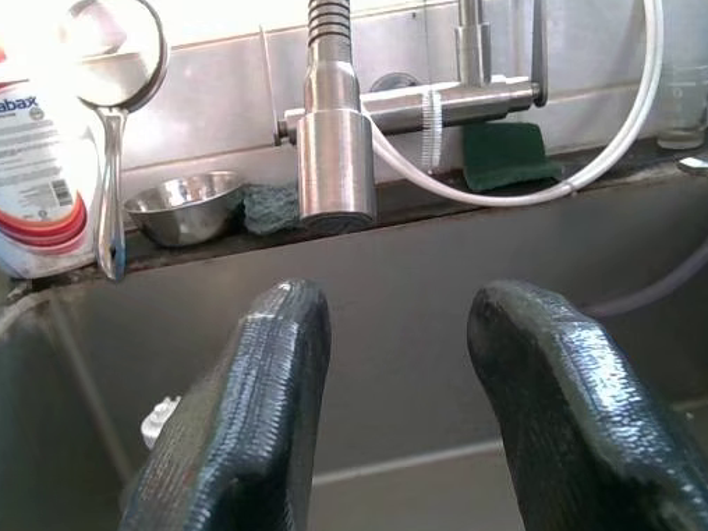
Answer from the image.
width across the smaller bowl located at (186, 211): 7.2 cm.
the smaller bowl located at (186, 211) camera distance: 37.9 cm.
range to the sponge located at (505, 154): 42.3 cm.
